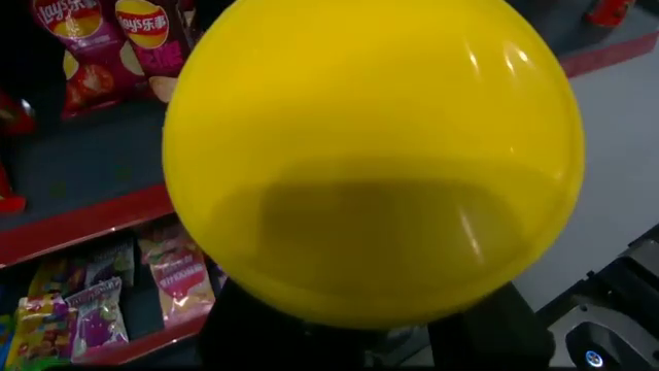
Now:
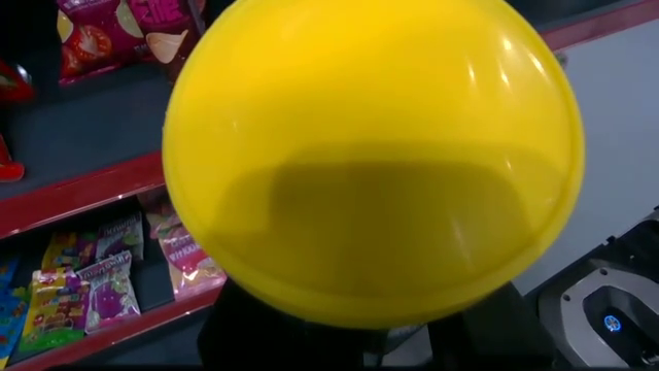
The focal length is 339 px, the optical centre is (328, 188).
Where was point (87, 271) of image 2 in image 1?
[75, 297]
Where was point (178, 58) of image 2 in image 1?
hidden
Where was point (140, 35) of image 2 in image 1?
[141, 74]
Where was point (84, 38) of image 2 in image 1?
[89, 76]
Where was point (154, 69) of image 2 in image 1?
[154, 105]
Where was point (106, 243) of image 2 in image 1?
[96, 269]
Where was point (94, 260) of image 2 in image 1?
[83, 286]
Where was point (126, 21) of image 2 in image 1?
[128, 60]
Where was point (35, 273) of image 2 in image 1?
[22, 300]
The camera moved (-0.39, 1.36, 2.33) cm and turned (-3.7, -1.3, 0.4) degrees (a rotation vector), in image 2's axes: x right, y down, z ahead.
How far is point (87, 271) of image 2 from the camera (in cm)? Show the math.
Same point in image 1: (75, 297)
Lens distortion: small
Without the rotation = (75, 297) rotated by (3.7, 1.3, -0.4) degrees = (92, 273)
Parallax in x = 92 - 87 = 5 px, too small to triangulate
Estimated depth ≈ 70.1 cm
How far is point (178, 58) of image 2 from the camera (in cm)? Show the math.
Same point in image 1: hidden, so can't triangulate
Estimated depth ≈ 37.6 cm
